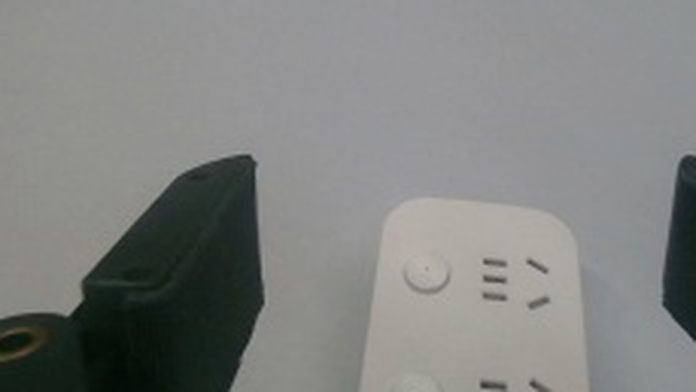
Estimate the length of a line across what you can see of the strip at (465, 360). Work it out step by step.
Actual size ≈ 6.6 cm
Edges: (363, 360), (585, 360)
Size in pixels = 585 − 363 = 222 px
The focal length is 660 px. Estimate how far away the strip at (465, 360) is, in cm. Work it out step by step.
Distance from the camera = focal length × actual size ÷ size in pixels = 660 × 6.6 ÷ 222 = 19.6 cm
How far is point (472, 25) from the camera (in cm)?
34.6
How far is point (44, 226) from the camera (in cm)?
25.3
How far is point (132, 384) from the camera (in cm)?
6.9
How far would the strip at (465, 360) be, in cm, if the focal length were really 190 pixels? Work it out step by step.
Distance from the camera = focal length × actual size ÷ size in pixels = 190 × 6.6 ÷ 222 = 5.6 cm
